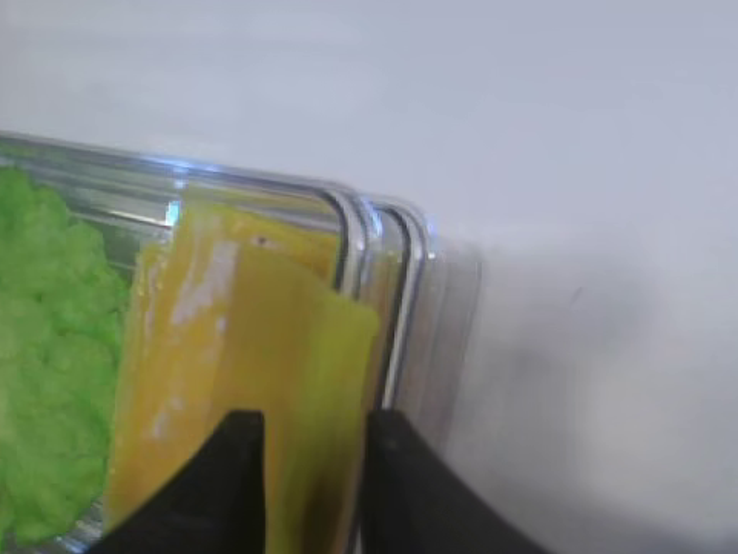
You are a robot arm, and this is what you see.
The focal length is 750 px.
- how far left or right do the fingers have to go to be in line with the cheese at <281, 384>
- Left: 0.6 centimeters.
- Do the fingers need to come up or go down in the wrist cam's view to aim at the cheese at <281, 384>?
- Up.
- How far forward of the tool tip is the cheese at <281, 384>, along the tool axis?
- About 2.1 centimeters.
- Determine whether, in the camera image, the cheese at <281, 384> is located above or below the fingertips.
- Above.
